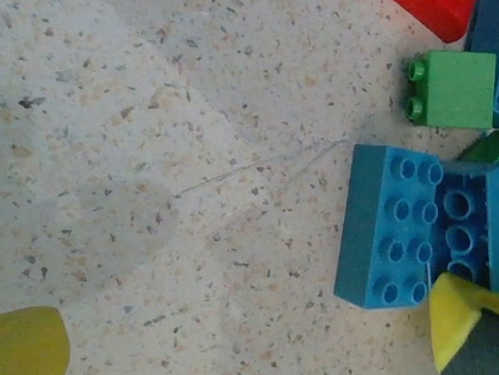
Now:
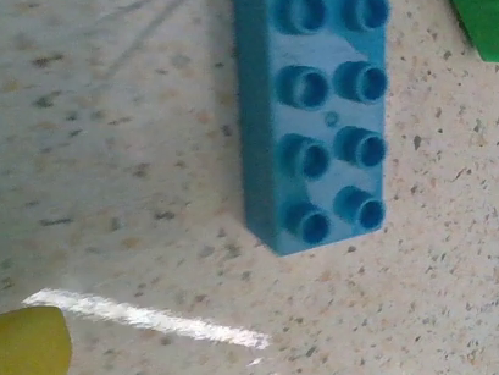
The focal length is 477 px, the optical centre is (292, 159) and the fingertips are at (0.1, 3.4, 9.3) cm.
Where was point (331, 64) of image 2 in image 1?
[412, 198]
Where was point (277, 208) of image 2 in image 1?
[370, 277]
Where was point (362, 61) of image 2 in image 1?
[426, 199]
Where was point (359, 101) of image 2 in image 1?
[422, 222]
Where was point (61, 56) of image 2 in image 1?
[269, 168]
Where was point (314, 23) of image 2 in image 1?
[407, 175]
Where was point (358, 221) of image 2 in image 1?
[411, 295]
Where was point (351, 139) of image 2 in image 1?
[415, 243]
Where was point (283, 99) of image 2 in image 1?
[386, 213]
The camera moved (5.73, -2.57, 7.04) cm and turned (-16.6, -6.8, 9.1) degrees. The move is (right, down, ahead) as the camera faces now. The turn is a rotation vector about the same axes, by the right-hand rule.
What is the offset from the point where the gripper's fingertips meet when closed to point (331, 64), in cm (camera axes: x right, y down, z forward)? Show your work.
In image 1: (412, 198)
Lens distortion: small
Without the rotation = (412, 198) rotated by (16.6, 6.8, -9.1) degrees = (472, 32)
Parallax in x = 472 - 331 = 141 px
Pixels from centre = 472 - 292 = 180 px
Depth = (focal length * move right - pixels from centre * move ahead) / parallax = (477 * 5.73 - 180 * 7.04) / 141 = (2733.21 - 1267.2) / 141 = 1466.01 / 141 = 10.4 cm
Right of the camera = (x - centre x) * depth / focal length = (331 - 292) * 10.4 / 477 = 0.9 cm
Down from the camera = (y - centre y) * depth / focal length = (64 - 159) * 10.4 / 477 = -2.1 cm
From the fingertips = (right, down, depth) - fingertips = (0.9, -2.1, 10.4) - (0.1, 3.4, 9.3) = (0.8, -5.5, 1.1) cm
Between the fingers? no
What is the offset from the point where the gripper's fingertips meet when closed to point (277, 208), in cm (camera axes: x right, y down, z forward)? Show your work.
In image 1: (370, 277)
Lens distortion: small
Without the rotation = (370, 277) rotated by (16.6, 6.8, -9.1) degrees = (434, 120)
Parallax in x = 434 - 277 = 157 px
Pixels from centre = 434 - 292 = 142 px
Depth = (focal length * move right - pixels from centre * move ahead) / parallax = (477 * 5.73 - 142 * 7.04) / 157 = (2733.21 - 999.68) / 157 = 1733.53 / 157 = 11.0 cm
Right of the camera = (x - centre x) * depth / focal length = (277 - 292) * 11.0 / 477 = -0.3 cm
Down from the camera = (y - centre y) * depth / focal length = (208 - 159) * 11.0 / 477 = 1.1 cm
From the fingertips = (right, down, depth) - fingertips = (-0.3, 1.1, 11.0) - (0.1, 3.4, 9.3) = (-0.4, -2.3, 1.7) cm
Between the fingers? no
